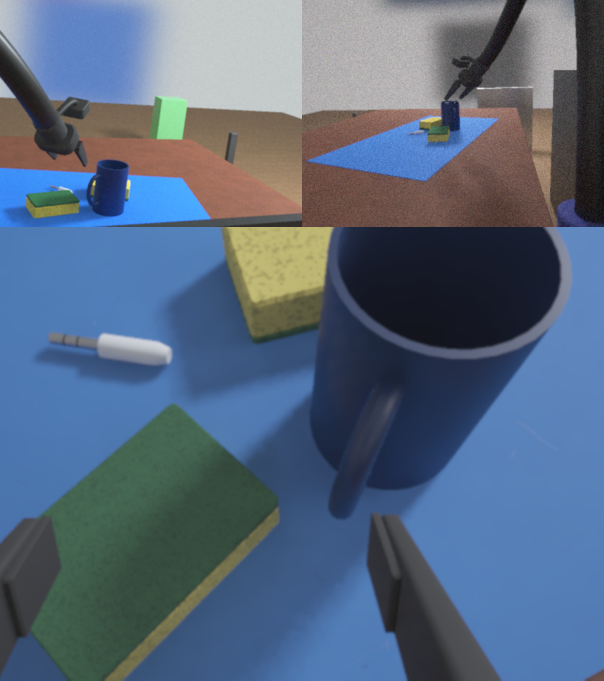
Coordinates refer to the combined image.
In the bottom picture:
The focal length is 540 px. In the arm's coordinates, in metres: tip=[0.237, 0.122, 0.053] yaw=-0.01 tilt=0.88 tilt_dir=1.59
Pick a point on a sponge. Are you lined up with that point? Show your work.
Sponge: at (146, 545)
Spot straight below the gripper: (248, 616)
Offset right in the picture ≈ -0.040 m
Offset up in the picture ≈ 0.026 m
Picture right, in the arm's axes = (cos(yaw), sin(yaw)) = (cos(-0.01), sin(-0.01)) = (1.000, -0.010)
Picture up, in the arm's axes = (-sin(yaw), cos(yaw)) = (0.010, 1.000)
Move = offset right × picture right + offset up × picture up = -0.040 × (1.000, -0.010) + 0.026 × (0.010, 1.000) = (-0.040, 0.026) m
Target = tip + move = (0.237, 0.122) + (-0.040, 0.026) = (0.197, 0.148) m
Distance to move = √((-0.040)² + 0.026²) = 0.048 m
Lined up (within 0.02 m)? 0.048 ≥ 0.02, so no
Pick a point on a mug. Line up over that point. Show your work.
Mug: at (430, 303)
Spot straight below the gripper: (248, 616)
Offset right in the picture ≈ 0.083 m
Offset up in the picture ≈ 0.127 m
Picture right, in the arm's axes = (cos(yaw), sin(yaw)) = (cos(-0.01), sin(-0.01)) = (1.000, -0.010)
Picture up, in the arm's axes = (-sin(yaw), cos(yaw)) = (0.010, 1.000)
Move = offset right × picture right + offset up × picture up = 0.083 × (1.000, -0.010) + 0.127 × (0.010, 1.000) = (0.084, 0.126) m
Target = tip + move = (0.237, 0.122) + (0.084, 0.126) = (0.321, 0.248) m
Distance to move = √(0.084² + 0.126²) = 0.151 m
Lined up before moving (within 0.02 m)? 0.151 ≥ 0.02, so no
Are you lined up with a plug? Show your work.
Plug: at (117, 347)
Spot straight below the gripper: (248, 616)
Offset right in the picture ≈ -0.068 m
Offset up in the picture ≈ 0.134 m
Picture right, in the arm's axes = (cos(yaw), sin(yaw)) = (cos(-0.01), sin(-0.01)) = (1.000, -0.010)
Picture up, in the arm's axes = (-sin(yaw), cos(yaw)) = (0.010, 1.000)
Move = offset right × picture right + offset up × picture up = -0.068 × (1.000, -0.010) + 0.134 × (0.010, 1.000) = (-0.067, 0.135) m
Target = tip + move = (0.237, 0.122) + (-0.067, 0.135) = (0.170, 0.257) m
Distance to move = √((-0.067)² + 0.135²) = 0.151 m
Lined up (within 0.02 m)? 0.151 ≥ 0.02, so no
